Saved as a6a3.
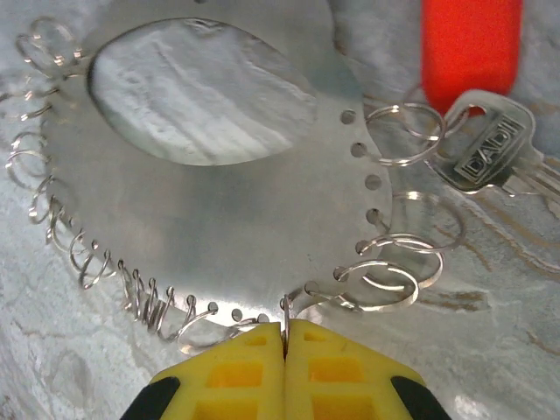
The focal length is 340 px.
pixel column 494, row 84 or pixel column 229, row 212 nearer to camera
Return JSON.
{"answer": "pixel column 494, row 84"}
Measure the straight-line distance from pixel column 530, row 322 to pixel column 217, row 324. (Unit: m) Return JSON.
{"answer_m": 0.100}
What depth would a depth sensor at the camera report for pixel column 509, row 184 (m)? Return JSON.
{"answer_m": 0.087}
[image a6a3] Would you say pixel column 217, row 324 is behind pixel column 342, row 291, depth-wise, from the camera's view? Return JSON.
{"answer": true}
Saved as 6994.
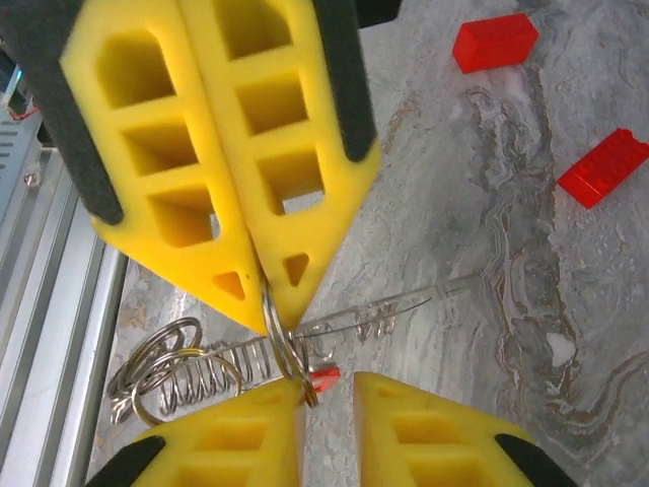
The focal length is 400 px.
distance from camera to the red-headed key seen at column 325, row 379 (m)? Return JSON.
{"answer_m": 0.241}
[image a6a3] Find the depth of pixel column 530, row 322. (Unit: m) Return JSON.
{"answer_m": 0.087}
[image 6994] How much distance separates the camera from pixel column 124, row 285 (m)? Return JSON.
{"answer_m": 0.269}
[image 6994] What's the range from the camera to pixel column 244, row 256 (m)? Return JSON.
{"answer_m": 0.071}
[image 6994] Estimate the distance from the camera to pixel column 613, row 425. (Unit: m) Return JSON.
{"answer_m": 0.238}
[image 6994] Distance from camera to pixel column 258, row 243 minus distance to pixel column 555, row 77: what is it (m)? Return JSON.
{"answer_m": -0.281}
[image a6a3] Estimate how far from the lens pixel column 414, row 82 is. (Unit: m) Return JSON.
{"answer_m": 0.096}
